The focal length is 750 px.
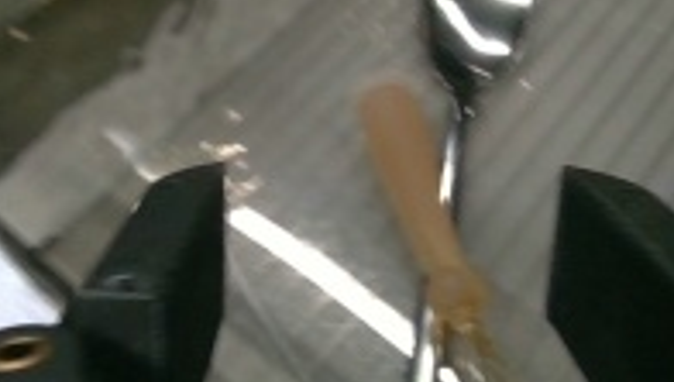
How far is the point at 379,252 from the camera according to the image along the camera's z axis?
21.7cm

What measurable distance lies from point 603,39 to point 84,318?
0.226 meters

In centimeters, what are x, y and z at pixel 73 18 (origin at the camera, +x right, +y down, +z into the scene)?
(-8.3, -5.4, 23.1)

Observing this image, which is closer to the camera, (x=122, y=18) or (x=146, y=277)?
(x=146, y=277)

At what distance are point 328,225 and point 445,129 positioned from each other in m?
0.050

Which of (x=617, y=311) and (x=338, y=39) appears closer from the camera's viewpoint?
(x=617, y=311)

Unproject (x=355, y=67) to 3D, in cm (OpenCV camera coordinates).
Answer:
(0.6, -4.3, 25.5)

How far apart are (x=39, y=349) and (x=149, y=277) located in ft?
0.040

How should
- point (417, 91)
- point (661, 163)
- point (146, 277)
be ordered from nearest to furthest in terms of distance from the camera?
1. point (146, 277)
2. point (661, 163)
3. point (417, 91)

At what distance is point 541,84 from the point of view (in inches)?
9.69

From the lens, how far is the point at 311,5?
273 millimetres

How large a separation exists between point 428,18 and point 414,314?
98mm

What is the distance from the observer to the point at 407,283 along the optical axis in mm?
211

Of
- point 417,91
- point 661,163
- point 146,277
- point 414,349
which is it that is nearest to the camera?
point 146,277

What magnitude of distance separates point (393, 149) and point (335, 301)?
0.167ft

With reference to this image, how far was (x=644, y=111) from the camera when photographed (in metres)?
0.238

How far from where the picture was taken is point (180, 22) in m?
0.268

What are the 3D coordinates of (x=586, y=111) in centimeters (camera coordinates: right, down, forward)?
(7.9, -2.5, 23.9)

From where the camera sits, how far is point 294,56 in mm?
260

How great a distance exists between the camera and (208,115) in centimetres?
24.8

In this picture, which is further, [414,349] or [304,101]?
[304,101]

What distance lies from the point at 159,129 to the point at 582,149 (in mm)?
136

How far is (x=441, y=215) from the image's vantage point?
21.6 cm
